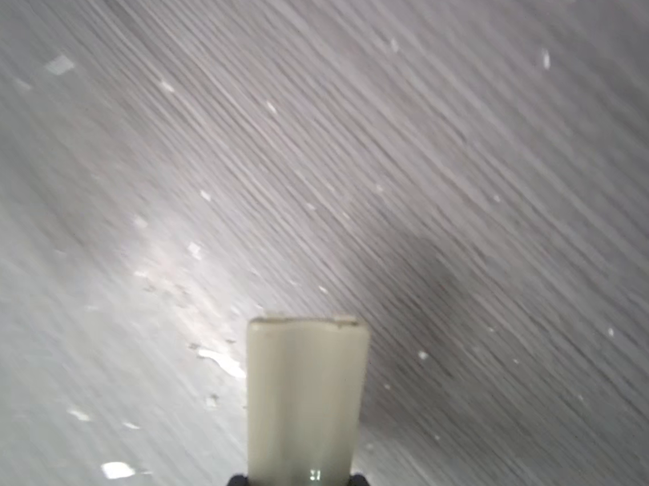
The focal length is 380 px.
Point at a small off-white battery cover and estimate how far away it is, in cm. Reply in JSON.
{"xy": [305, 355], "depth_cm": 7.4}
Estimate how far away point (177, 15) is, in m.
0.12
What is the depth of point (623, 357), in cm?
10.6
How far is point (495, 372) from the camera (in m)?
0.11
